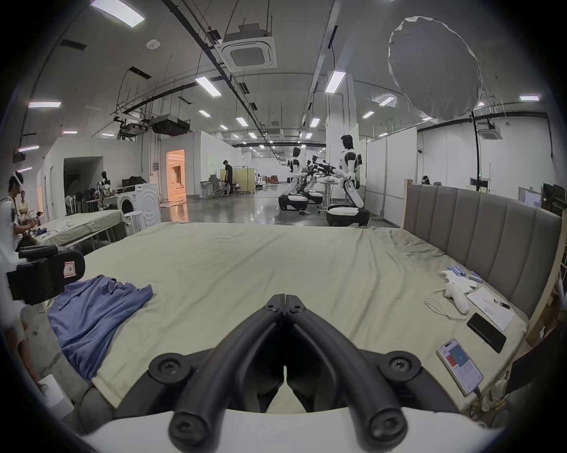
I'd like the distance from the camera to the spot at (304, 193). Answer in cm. 508.5
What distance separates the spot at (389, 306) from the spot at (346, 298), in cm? 12.4
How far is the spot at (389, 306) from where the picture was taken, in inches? 14.2
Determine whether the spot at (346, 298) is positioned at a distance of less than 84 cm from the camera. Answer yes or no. Yes.
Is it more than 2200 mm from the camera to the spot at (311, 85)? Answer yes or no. Yes.
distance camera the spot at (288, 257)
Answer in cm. 66.5
